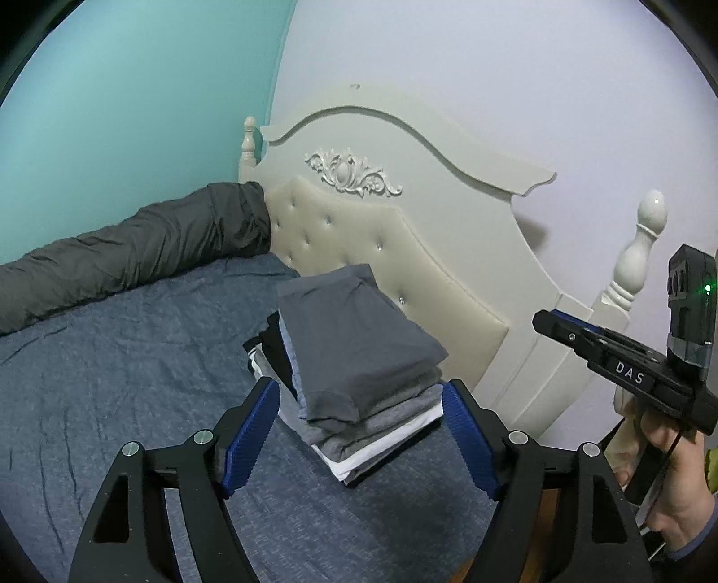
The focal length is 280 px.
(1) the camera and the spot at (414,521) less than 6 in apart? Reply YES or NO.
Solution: NO
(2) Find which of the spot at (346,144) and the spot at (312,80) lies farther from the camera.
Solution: The spot at (312,80)
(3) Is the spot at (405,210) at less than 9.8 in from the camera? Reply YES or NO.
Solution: NO
